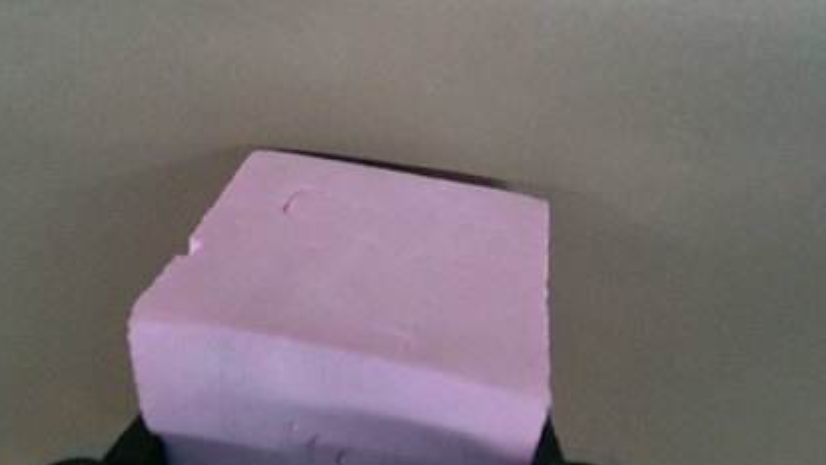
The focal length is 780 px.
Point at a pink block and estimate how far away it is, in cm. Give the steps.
Pixel: (340, 352)
Opposite edges: (136, 379), (547, 379)
Span in pixels = 547 - 136 = 411 px
Physical span ≈ 6.1 cm
Distance from the camera = focal length × physical span / span in pixels = 780 × 6.1 / 411 = 11.6 cm
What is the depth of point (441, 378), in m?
0.11
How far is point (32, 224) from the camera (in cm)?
17.5
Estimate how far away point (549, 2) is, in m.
0.16
